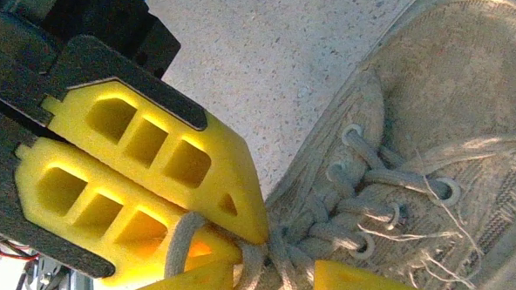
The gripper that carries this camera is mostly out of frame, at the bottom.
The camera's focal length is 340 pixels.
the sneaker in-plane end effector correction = right by 4.3 cm, then up by 1.7 cm
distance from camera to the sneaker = 10.3 cm
